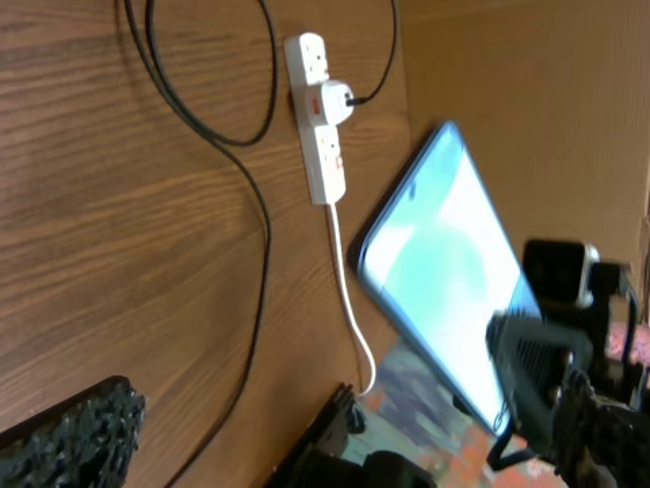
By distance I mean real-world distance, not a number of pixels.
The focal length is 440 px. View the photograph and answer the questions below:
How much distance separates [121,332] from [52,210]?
10.6cm

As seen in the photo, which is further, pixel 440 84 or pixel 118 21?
pixel 440 84

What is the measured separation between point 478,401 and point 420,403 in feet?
3.173

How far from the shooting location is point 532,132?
2.555 feet

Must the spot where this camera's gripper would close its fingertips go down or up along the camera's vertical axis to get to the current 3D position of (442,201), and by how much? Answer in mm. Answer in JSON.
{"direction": "up", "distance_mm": 51}

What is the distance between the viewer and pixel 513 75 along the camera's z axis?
2.509ft

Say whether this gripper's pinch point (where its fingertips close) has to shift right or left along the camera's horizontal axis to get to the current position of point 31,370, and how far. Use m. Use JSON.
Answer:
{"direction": "left", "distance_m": 0.197}

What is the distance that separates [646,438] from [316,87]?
0.487m

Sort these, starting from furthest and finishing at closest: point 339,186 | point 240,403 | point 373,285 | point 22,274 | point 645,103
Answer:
1. point 645,103
2. point 339,186
3. point 240,403
4. point 22,274
5. point 373,285

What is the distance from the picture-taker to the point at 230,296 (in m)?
0.458

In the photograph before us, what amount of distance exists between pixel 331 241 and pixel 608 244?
53.3cm

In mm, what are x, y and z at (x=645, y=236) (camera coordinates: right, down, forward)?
(568, -13, 741)

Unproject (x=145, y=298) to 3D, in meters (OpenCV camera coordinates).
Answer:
(-0.147, 0.045, 0.371)

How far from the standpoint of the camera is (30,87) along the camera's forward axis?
292mm

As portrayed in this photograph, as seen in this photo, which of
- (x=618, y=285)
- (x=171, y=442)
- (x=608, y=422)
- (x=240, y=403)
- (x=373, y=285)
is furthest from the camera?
(x=240, y=403)

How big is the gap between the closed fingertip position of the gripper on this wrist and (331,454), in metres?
0.498

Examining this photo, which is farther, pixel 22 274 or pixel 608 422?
pixel 22 274

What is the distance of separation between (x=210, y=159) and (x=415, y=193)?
1.013 ft

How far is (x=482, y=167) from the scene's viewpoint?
0.844 m

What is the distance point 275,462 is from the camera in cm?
53.4

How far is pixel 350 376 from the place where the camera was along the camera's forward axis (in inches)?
27.33

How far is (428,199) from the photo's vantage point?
16.5 centimetres

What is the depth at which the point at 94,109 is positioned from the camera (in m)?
0.328

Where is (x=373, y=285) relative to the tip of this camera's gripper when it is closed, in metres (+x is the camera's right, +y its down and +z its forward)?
(0.012, -0.019, 0.060)

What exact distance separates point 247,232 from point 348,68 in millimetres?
332

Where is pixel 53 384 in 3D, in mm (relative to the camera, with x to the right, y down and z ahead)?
(-185, 96, 311)
